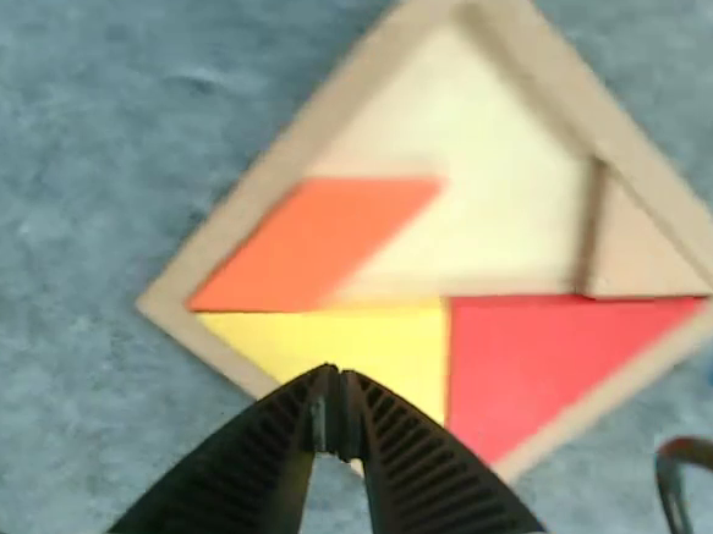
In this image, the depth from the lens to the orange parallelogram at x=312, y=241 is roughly 5.6 inches.
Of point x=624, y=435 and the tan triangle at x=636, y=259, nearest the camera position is the tan triangle at x=636, y=259.
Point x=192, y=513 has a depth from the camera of 3.2 inches.
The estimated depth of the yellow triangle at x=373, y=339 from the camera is 6.0 inches.
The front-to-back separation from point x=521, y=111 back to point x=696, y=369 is 1.0 inches.
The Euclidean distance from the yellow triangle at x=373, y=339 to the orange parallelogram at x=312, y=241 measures 1.3 inches.
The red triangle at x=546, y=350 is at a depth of 5.9 inches.
